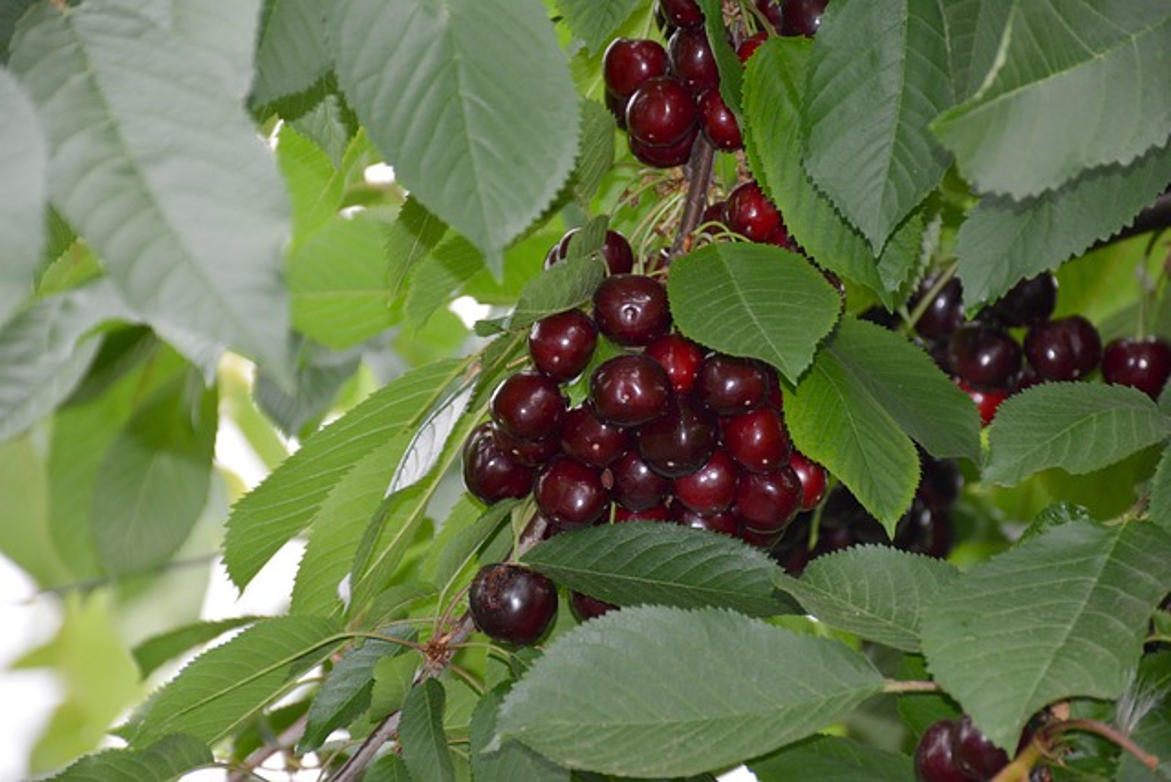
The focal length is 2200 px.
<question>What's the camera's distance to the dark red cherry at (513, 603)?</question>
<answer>roughly 23.9 inches</answer>
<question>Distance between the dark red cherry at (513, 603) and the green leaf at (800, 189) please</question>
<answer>roughly 5.5 inches</answer>
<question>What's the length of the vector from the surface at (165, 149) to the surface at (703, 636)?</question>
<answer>roughly 7.1 inches</answer>
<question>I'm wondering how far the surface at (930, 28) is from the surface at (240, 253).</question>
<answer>roughly 8.5 inches</answer>
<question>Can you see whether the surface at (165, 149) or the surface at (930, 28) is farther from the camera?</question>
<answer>the surface at (930, 28)</answer>
